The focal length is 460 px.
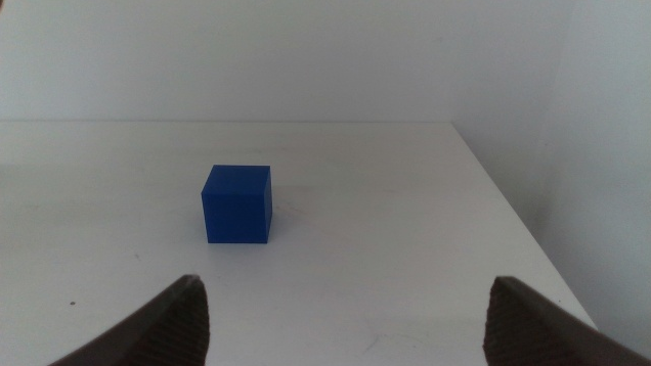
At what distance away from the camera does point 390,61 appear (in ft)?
2.06

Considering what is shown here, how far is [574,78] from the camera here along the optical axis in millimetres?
602

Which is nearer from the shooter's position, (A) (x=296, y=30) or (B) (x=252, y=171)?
(B) (x=252, y=171)

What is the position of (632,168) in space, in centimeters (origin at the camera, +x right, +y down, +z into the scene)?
(32.8, -1.6, 49.7)

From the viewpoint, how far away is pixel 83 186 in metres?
0.48

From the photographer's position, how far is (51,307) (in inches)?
13.16

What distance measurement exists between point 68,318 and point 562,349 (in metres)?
0.34

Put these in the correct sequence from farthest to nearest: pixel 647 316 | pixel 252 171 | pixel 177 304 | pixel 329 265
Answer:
pixel 647 316, pixel 252 171, pixel 329 265, pixel 177 304

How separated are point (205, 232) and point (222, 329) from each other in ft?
0.40

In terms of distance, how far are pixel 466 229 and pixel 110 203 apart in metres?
0.34

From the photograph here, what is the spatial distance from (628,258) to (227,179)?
1.417 feet

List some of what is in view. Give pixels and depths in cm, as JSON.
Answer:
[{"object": "blue cube", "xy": [236, 204], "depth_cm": 38.6}]

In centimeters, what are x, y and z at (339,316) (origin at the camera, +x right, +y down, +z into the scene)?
(1.0, 9.6, 33.4)

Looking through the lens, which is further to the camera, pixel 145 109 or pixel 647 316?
pixel 145 109

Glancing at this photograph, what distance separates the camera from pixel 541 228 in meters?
0.69

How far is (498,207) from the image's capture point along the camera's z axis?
472 millimetres

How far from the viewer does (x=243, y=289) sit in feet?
1.17

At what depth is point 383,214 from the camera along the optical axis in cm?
45.6
